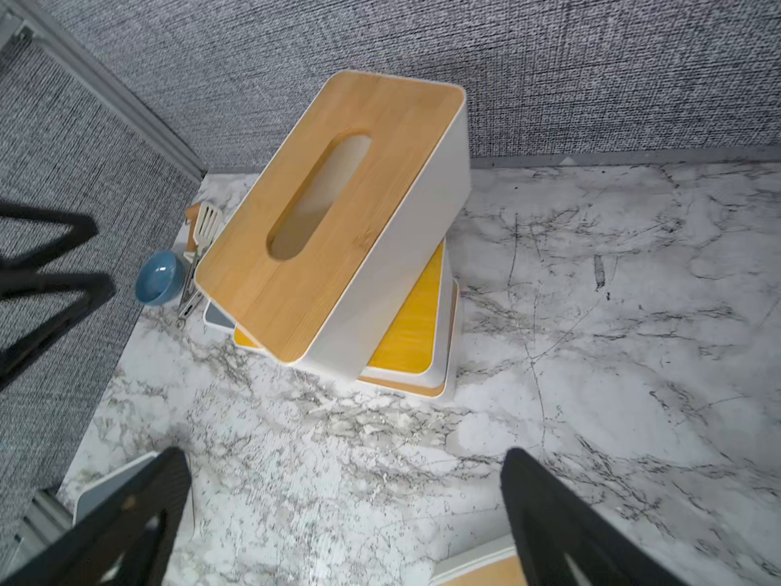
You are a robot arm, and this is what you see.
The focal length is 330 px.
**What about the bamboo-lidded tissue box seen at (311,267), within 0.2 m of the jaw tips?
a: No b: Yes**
b

